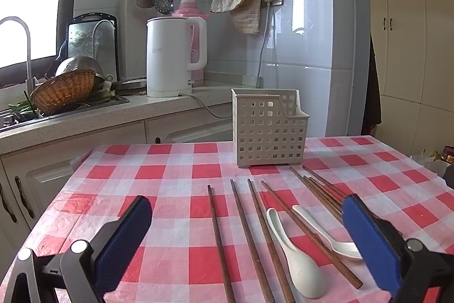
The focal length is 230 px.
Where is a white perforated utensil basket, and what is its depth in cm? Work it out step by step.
Location: (269, 120)
Endpoints: (232, 128), (307, 126)
Apparent size = √((307 - 232)² + (128 - 126)²) = 75 px
Real size ≈ 14.7 cm
Distance from the camera = focal length × real size / apparent size = 230 × 14.7 / 75 = 45.1 cm
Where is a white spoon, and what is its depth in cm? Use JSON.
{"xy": [307, 277], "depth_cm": 19.9}
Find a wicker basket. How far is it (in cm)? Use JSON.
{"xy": [68, 88], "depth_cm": 45.9}
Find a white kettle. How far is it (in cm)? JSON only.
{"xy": [170, 66], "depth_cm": 64.5}
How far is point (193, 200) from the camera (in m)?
0.35
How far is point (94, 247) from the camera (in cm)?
6.4
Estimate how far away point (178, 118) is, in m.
0.69
